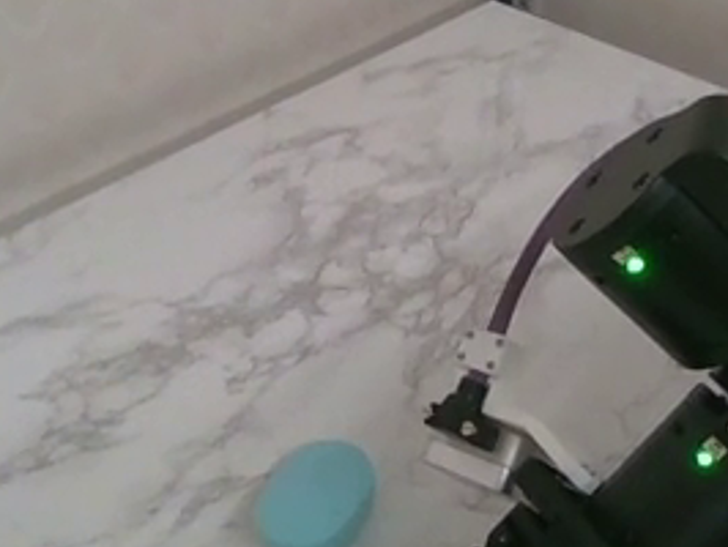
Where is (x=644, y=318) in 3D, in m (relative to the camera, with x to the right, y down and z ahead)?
(0.085, 0.013, 0.324)

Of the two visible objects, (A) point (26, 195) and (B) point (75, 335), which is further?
(A) point (26, 195)

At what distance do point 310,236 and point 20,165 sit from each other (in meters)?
0.20

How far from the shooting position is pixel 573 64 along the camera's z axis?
799mm

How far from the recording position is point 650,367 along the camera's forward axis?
1.791 ft

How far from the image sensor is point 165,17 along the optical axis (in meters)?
0.71

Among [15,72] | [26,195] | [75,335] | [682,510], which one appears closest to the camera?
[682,510]

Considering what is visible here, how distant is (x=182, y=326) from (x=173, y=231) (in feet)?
0.29

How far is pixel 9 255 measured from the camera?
0.63m

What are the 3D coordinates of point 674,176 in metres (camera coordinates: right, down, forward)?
(0.089, -0.028, 0.300)

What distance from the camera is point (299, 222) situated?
2.131 feet

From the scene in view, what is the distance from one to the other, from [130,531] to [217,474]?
0.05 meters

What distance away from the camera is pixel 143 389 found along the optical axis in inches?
21.45

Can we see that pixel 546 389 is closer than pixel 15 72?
Yes

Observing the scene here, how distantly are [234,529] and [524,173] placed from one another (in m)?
0.32

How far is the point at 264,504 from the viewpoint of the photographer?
0.47m

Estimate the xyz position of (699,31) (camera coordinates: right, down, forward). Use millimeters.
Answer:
(269, -194, 835)

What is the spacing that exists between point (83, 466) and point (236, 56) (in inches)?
14.26

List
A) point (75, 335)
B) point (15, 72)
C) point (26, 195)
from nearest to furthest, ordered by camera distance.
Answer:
point (75, 335)
point (15, 72)
point (26, 195)

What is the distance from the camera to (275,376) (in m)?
0.55

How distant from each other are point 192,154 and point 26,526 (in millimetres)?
302

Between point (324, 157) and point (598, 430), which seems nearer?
point (598, 430)

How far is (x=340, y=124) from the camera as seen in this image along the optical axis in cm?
73.8
